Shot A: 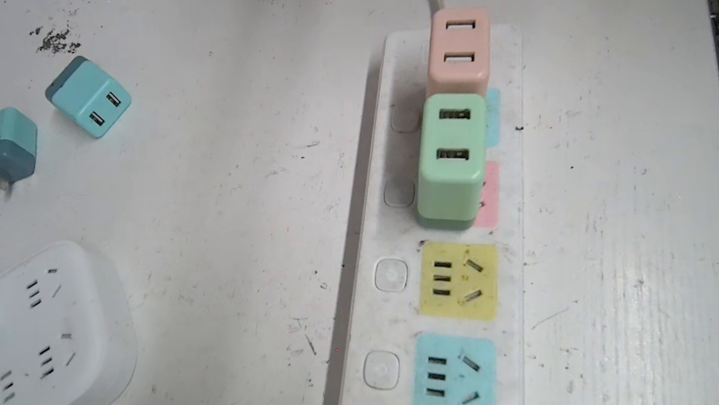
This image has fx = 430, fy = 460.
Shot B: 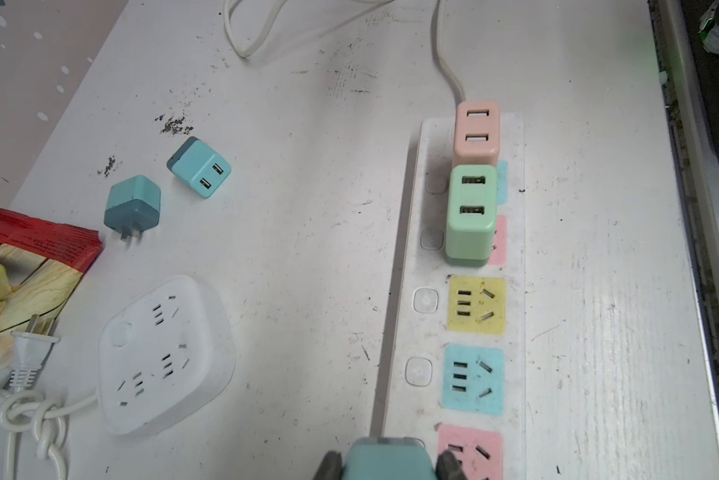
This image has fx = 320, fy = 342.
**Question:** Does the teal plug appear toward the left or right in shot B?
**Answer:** left

